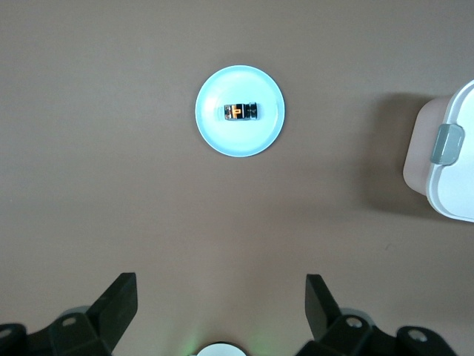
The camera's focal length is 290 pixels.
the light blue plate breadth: 18.3 centimeters
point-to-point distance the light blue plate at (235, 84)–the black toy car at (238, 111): 6.6 centimeters
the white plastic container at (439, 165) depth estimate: 46.8 centimeters
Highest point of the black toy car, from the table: 3.7 centimeters
